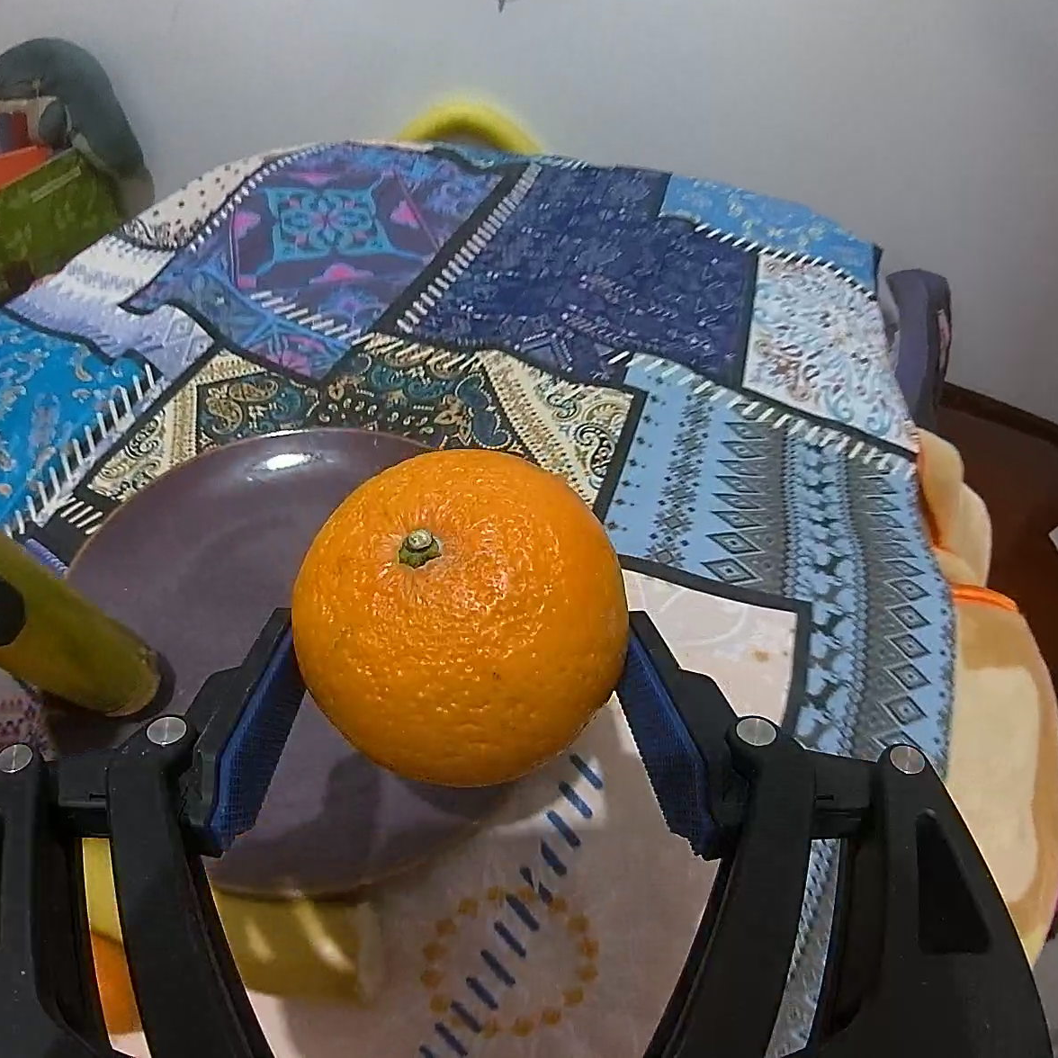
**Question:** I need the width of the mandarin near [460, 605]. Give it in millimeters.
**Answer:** roughly 59mm

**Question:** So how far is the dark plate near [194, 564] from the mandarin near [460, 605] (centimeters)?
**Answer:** roughly 16.1cm

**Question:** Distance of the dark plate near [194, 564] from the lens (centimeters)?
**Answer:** roughly 20.5cm

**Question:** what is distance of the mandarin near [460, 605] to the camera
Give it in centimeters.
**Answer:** roughly 8.5cm

